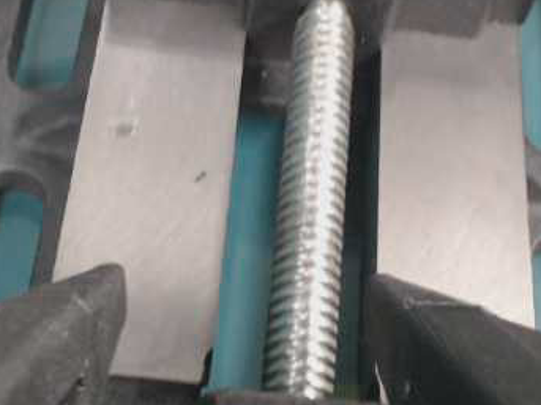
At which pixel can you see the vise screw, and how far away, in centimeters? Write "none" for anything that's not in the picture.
x=308, y=186, 20 cm

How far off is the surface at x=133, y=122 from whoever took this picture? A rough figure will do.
23 cm.

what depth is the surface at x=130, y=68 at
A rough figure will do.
23 cm.

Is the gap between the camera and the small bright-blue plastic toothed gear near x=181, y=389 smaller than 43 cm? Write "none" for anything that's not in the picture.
none

